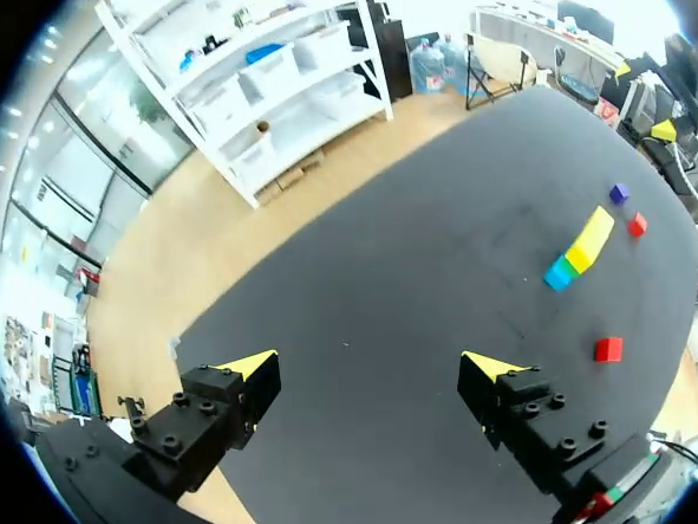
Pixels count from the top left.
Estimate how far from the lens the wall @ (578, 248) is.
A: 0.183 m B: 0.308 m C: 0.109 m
A

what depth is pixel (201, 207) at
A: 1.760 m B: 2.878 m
A

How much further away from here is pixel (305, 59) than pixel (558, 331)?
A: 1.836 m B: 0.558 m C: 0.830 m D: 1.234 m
C

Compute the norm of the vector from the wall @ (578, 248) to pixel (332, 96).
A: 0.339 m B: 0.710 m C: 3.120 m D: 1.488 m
D

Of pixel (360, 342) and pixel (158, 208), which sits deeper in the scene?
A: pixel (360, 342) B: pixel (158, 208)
B

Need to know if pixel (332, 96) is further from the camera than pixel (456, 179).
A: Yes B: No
A

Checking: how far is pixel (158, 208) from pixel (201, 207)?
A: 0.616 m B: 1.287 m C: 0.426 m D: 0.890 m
D

